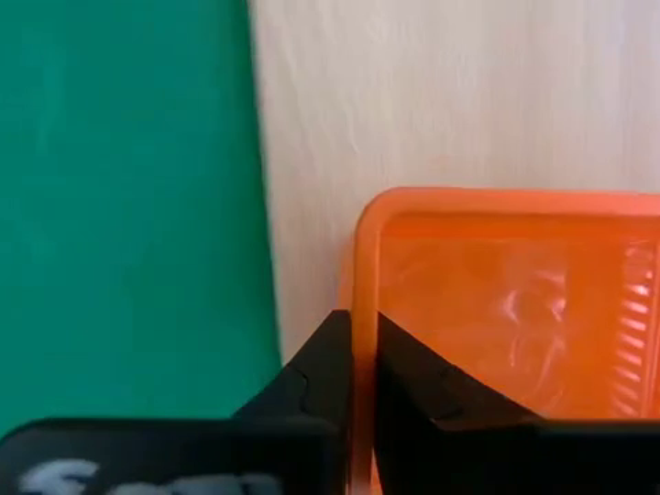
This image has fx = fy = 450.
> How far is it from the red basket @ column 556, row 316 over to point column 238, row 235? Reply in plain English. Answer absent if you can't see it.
Around 4.9in.
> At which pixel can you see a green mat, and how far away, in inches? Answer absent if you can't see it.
column 62, row 206, 6.1in
